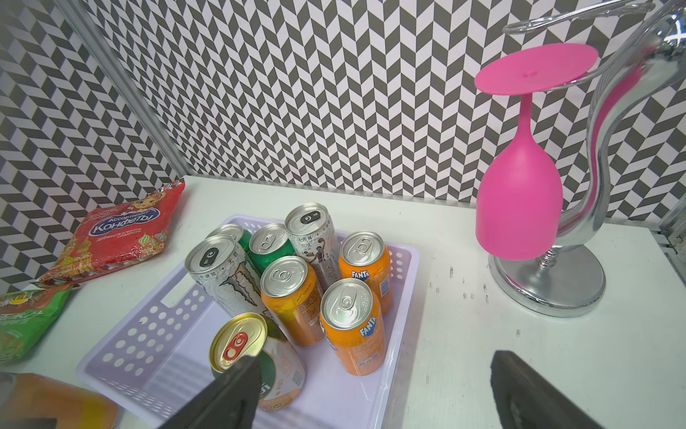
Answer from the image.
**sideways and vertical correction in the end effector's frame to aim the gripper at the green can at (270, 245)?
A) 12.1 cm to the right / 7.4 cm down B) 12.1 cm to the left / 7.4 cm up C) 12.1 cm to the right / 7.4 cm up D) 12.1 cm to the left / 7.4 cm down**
D

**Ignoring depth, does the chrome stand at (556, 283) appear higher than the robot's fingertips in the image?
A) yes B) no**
A

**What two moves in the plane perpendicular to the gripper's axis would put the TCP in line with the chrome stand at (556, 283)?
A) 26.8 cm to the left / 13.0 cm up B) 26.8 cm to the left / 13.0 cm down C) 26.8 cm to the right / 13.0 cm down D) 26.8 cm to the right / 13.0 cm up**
C

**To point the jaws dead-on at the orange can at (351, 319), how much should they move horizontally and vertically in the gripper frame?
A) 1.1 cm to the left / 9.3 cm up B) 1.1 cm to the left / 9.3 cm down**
B

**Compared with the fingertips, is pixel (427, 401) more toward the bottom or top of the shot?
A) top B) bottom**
B

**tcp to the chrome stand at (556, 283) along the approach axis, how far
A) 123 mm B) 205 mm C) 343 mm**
B

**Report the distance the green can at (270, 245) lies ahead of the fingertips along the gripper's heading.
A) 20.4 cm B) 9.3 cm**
A

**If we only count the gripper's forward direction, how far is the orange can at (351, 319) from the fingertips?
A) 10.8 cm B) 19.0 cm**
A

